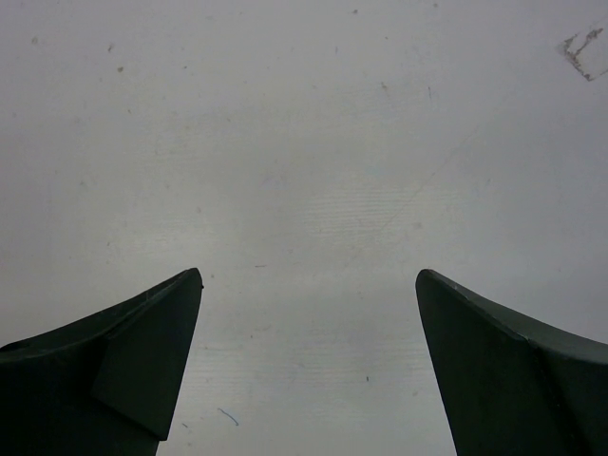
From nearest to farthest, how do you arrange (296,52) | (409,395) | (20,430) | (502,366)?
(20,430) → (502,366) → (409,395) → (296,52)

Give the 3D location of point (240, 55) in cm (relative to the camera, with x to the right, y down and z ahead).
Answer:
(-7.1, -17.9, 37.2)

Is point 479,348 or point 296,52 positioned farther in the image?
point 296,52

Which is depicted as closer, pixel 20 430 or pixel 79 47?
pixel 20 430

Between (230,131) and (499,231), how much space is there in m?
0.269

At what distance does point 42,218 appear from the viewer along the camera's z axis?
387mm

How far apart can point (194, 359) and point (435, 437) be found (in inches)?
9.17

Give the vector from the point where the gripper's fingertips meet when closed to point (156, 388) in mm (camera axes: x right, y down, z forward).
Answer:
(-43, 26, -43)

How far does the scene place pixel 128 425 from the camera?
9.1 cm

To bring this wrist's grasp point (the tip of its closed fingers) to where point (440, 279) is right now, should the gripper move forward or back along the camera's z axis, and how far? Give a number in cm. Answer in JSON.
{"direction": "back", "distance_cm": 2.1}

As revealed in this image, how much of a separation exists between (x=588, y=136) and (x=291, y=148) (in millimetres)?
268

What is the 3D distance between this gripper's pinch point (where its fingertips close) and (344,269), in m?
0.201

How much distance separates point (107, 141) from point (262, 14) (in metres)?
0.204

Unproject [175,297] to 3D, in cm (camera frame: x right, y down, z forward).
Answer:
(-4.4, 2.1, 12.1)

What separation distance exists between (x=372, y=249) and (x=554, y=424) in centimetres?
28.0

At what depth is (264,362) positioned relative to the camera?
350mm

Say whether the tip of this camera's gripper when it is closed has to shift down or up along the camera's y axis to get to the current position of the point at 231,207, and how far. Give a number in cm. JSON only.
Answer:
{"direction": "up", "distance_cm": 4.4}

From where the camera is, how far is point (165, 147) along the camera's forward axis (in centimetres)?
37.5

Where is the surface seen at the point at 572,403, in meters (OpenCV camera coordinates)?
(0.043, 0.028, 0.061)

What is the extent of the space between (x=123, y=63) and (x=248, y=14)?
0.462ft

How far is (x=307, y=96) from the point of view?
1.185 feet

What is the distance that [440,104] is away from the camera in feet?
1.135

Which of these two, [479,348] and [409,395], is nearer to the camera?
[479,348]

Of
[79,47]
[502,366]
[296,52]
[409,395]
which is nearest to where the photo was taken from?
[502,366]

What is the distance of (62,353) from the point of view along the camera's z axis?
0.068 m

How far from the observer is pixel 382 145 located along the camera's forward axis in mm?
350

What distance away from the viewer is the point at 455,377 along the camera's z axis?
4.36 inches
